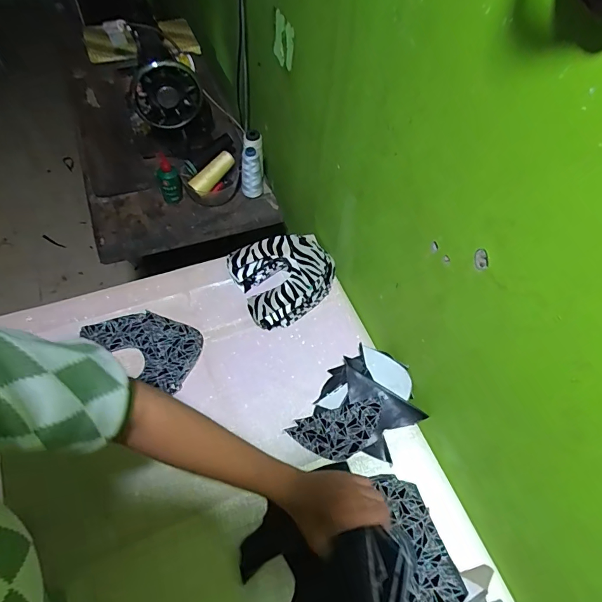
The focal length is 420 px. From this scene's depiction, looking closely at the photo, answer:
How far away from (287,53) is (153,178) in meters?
0.393

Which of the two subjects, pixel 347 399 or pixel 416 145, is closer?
pixel 416 145

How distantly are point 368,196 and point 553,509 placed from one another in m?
0.450

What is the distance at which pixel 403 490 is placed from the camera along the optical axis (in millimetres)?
604

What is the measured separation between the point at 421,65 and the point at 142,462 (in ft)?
2.123

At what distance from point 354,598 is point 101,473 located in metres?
0.399

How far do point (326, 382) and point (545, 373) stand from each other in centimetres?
36.8

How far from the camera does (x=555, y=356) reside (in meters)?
0.383

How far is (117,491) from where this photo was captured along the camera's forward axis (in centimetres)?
62.1

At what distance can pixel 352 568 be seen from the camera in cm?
52.8

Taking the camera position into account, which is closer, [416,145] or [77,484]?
[416,145]

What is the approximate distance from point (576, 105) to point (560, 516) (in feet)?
1.302

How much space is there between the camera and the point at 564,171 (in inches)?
12.93

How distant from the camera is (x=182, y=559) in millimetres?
564

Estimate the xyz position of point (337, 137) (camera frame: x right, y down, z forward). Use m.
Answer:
(0.059, -0.263, 0.670)

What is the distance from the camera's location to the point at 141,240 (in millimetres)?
885

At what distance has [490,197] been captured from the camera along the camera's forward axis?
41.3cm

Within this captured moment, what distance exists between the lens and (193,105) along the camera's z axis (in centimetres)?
90.9

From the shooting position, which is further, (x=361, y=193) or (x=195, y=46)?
(x=195, y=46)

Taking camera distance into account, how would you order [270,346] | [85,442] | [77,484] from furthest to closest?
[270,346] → [77,484] → [85,442]

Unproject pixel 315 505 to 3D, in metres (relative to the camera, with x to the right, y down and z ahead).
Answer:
(0.017, 0.238, 0.482)

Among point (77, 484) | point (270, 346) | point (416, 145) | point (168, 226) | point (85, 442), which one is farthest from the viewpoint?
point (168, 226)

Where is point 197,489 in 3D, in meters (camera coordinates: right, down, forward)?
(-0.150, 0.274, 0.606)
